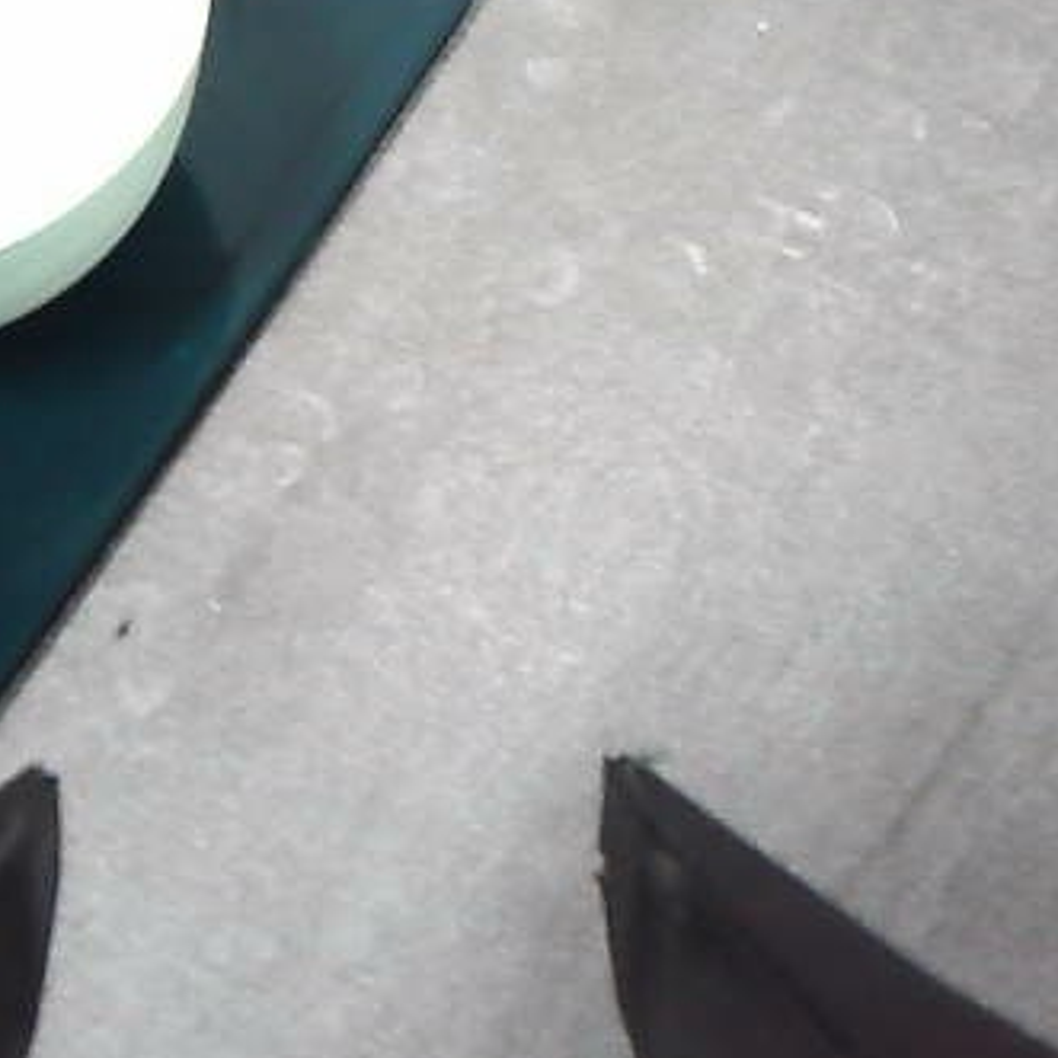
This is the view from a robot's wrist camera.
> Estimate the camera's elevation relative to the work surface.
approx. 0.256 meters
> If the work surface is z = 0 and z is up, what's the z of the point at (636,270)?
approx. 0.000 meters
